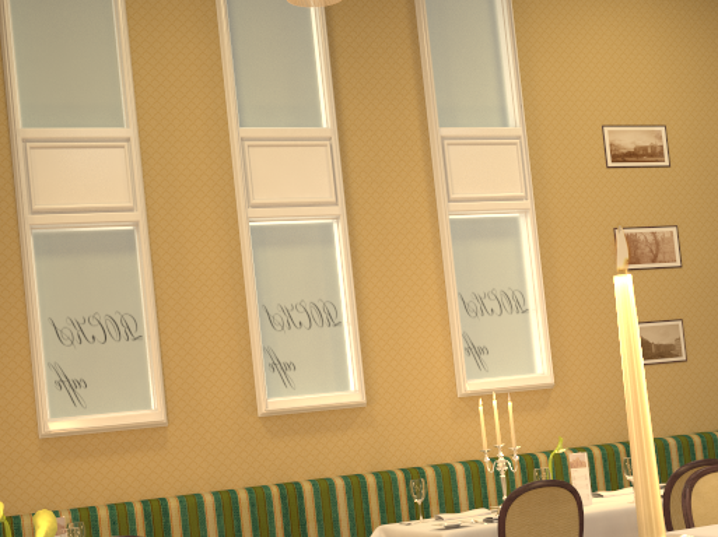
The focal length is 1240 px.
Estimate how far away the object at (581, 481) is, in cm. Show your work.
Opposite edges: (577, 451), (583, 511)
True size ≈ 31.5 cm
Size in pixels = √((583 − 577)² + (511 − 451)²) = 60 px
Depth = focal length × true size ÷ size in pixels = 1240 × 31.5 ÷ 60 = 651.0 cm
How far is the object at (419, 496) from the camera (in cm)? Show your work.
Opposite edges: (418, 476), (419, 520)
True size ≈ 23.3 cm
Size in pixels = √((419 − 418)² + (520 − 476)²) = 44 px
Depth = focal length × true size ÷ size in pixels = 1240 × 23.3 ÷ 44 = 656.6 cm
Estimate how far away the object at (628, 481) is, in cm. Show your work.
Opposite edges: (627, 456), (633, 502)
True size ≈ 23.8 cm
Size in pixels = √((633 − 627)² + (502 − 456)²) = 46 px
Depth = focal length × true size ÷ size in pixels = 1240 × 23.8 ÷ 46 = 641.6 cm
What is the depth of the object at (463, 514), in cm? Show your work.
Opposite edges: (432, 518), (494, 510)
True size ≈ 33.5 cm
Size in pixels = √((494 − 432)² + (518 − 510)²) = 63 px
Depth = focal length × true size ÷ size in pixels = 1240 × 33.5 ÷ 63 = 659.4 cm
